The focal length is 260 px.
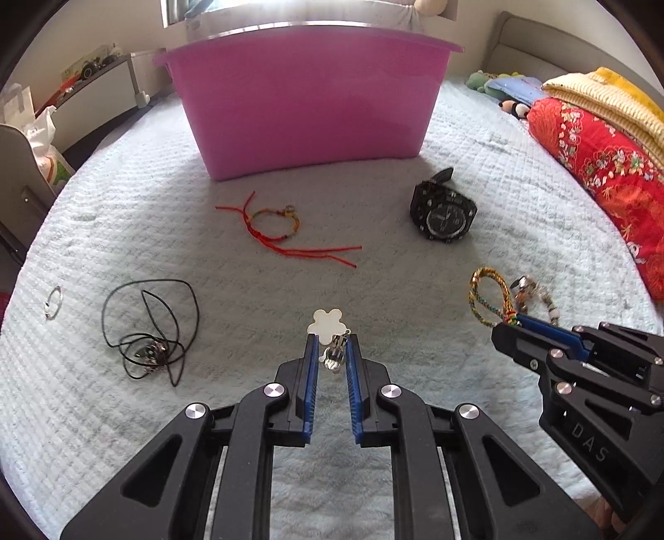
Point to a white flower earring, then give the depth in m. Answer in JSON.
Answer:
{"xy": [327, 322], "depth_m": 0.130}

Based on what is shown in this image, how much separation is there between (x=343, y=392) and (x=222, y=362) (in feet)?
0.28

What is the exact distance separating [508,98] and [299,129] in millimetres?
1133

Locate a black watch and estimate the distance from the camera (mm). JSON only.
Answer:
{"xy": [444, 210], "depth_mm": 215}

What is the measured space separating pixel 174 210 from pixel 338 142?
0.22 metres

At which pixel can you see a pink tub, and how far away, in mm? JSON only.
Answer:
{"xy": [303, 100], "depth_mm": 223}

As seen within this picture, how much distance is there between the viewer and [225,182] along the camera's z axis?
29.0 cm

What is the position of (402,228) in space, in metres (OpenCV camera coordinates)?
(0.068, -0.048, 0.240)

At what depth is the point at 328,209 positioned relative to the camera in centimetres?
25.4

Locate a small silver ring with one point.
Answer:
(54, 301)

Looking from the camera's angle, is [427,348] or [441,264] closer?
[427,348]

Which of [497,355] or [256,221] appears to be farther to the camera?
[256,221]

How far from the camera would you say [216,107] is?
20.3 centimetres

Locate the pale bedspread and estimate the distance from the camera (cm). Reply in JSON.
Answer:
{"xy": [374, 291], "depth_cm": 19.8}

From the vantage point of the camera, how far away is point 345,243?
8.93 inches

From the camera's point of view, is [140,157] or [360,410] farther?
[140,157]

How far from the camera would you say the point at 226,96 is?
0.20 meters

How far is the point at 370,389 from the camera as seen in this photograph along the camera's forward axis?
0.274 feet

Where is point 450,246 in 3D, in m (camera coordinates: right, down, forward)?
(0.116, -0.031, 0.229)

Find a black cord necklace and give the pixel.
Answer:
(158,354)

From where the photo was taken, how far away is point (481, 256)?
22.2cm

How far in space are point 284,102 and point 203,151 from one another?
0.372ft

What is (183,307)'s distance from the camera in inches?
7.31
